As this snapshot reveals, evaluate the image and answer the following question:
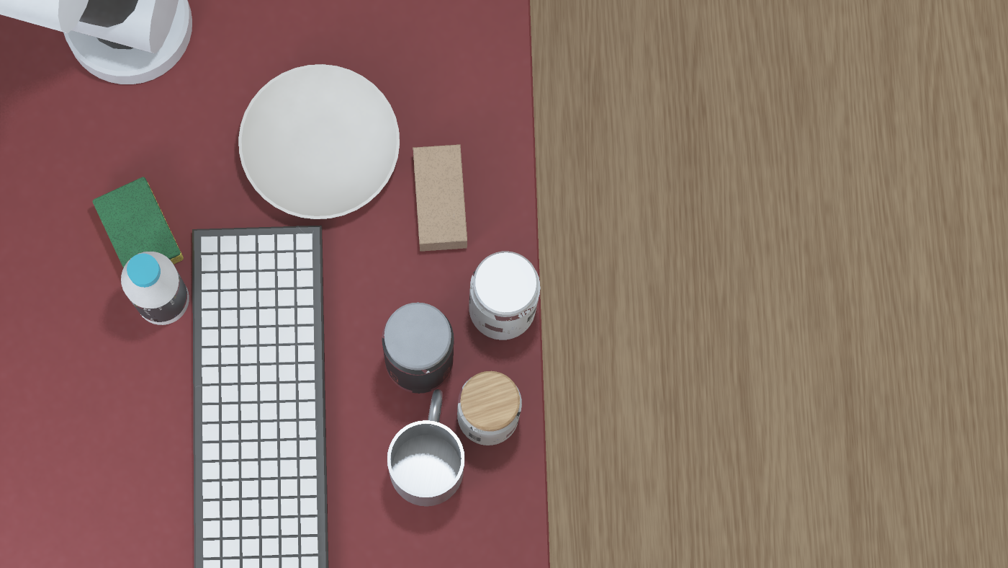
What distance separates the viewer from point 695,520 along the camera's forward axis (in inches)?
113.24

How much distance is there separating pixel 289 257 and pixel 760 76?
1193 mm

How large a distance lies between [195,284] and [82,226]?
13.4cm

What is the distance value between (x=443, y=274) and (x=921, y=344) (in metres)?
1.120

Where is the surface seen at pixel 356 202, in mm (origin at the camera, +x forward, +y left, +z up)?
(2032, 148, 82)

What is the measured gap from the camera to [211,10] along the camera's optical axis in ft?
6.885

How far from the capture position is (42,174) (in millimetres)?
2056

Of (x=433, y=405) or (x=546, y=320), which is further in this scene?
(x=546, y=320)

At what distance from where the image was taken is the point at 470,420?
1916 millimetres

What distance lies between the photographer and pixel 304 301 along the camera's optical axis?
201.9 centimetres

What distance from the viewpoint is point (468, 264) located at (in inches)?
80.69

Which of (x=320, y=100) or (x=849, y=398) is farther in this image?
(x=849, y=398)

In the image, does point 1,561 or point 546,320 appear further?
point 546,320

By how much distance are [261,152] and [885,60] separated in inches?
50.86

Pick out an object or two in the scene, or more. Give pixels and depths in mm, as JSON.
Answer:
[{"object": "jar", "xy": [503, 295], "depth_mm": 1919}, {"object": "bottle", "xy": [155, 287], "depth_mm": 1917}]

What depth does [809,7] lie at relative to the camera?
304.6 cm

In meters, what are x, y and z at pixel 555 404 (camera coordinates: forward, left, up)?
(2.906, -0.074, -0.172)

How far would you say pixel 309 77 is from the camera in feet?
6.761
